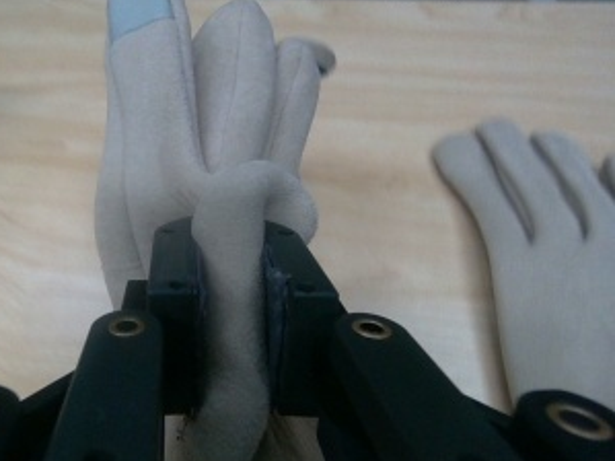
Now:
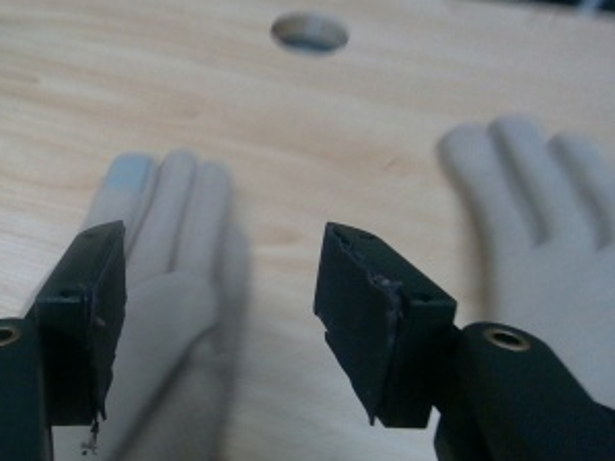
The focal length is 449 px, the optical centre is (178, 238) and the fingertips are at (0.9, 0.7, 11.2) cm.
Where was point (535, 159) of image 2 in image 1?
[517, 159]
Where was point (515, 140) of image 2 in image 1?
[496, 143]
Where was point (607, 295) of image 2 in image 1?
[593, 281]
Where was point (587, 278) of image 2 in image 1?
[574, 268]
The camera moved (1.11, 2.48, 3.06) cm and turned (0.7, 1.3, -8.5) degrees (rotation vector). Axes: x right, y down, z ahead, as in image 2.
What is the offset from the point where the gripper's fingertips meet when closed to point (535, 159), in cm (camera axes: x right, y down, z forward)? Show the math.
In image 1: (517, 159)
Lens distortion: small
Without the rotation = (517, 159) rotated by (-0.7, -1.3, 8.5) degrees = (508, 215)
Shift in y = 215 - 159 = 56 px
Pixels from centre = 215 - 238 = -23 px
Depth = (focal length * move down - pixels from centre * move ahead) / shift = (449 * 2.48 - (-23) * 3.06) / 56 = (1113.52 - (-70.38)) / 56 = 1183.9 / 56 = 21.1 cm
Right of the camera: about 17.0 cm
Down from the camera: about -3.7 cm
Offset = (right, down, depth) - fingertips = (17.0, -3.7, 21.1) - (0.9, 0.7, 11.2) = (16.1, -4.4, 9.9) cm
Between the fingers? no
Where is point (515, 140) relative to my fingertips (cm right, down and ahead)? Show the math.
In image 1: (496, 143)
Lens distortion: small
Without the rotation = (496, 143) rotated by (-0.7, -1.3, 8.5) degrees = (490, 197)
Shift in y = 197 - 140 = 57 px
Pixels from centre = 197 - 238 = -41 px
Depth = (focal length * move down - pixels from centre * move ahead) / shift = (449 * 2.48 - (-41) * 3.06) / 57 = (1113.52 - (-125.46)) / 57 = 1238.98 / 57 = 21.7 cm
Right of the camera: about 16.5 cm
Down from the camera: about -4.8 cm
Offset = (right, down, depth) - fingertips = (16.5, -4.8, 21.7) - (0.9, 0.7, 11.2) = (15.6, -5.5, 10.5) cm
Between the fingers? no
